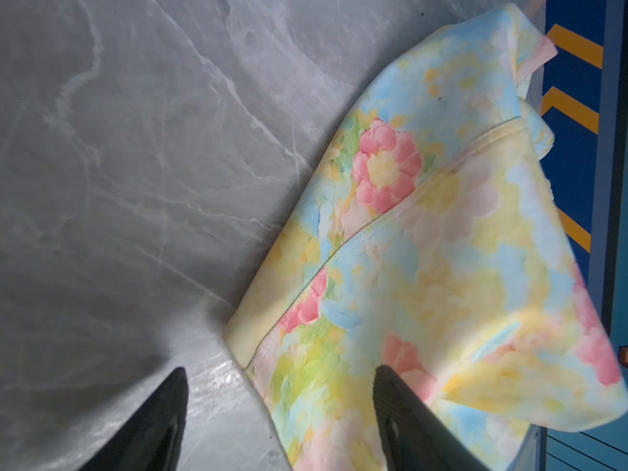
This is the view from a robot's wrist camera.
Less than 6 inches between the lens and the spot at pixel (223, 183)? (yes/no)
yes
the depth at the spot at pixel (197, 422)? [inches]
4.3 inches
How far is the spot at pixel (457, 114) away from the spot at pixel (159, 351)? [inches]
6.9 inches
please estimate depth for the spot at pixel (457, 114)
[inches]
5.7 inches
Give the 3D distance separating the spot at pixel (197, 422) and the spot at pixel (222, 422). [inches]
0.5 inches
